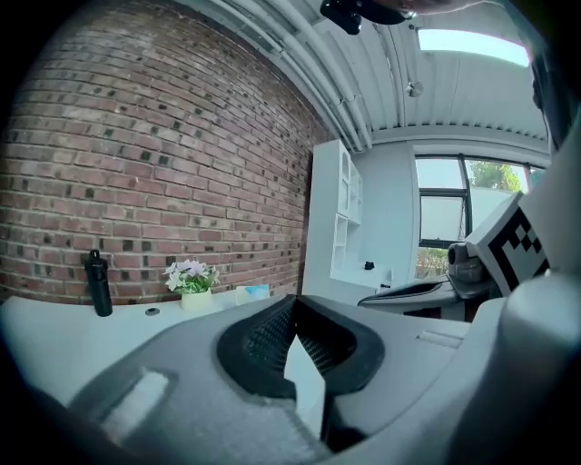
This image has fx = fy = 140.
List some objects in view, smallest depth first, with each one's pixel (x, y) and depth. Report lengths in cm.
potted flower plant: [193, 281], 42.3 cm
white shelf cabinet: [333, 266], 100.9 cm

